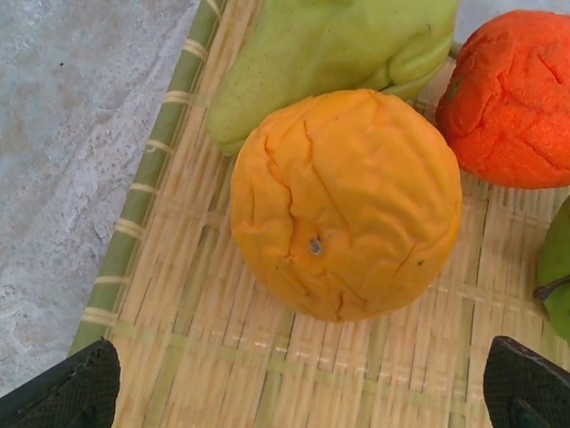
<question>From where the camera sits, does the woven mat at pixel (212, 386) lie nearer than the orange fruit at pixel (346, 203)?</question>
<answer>no</answer>
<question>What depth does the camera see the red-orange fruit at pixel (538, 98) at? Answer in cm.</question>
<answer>approximately 12.1cm</answer>
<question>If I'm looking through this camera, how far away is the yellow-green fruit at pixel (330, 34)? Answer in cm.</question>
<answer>approximately 11.6cm</answer>
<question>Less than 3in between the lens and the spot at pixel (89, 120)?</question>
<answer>no</answer>
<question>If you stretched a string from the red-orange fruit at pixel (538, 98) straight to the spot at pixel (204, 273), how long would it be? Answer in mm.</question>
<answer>approximately 119mm</answer>
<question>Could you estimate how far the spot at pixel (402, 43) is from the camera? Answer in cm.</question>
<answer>approximately 11.6cm</answer>
